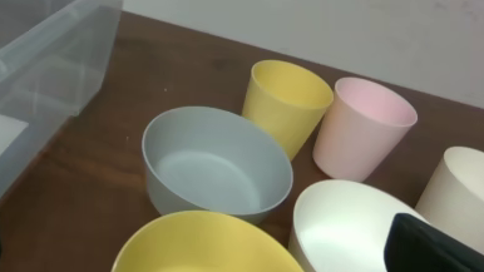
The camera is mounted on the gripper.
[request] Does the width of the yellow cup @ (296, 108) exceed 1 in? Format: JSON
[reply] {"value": true}
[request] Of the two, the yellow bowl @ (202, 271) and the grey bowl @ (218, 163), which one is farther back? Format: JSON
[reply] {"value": "grey bowl"}
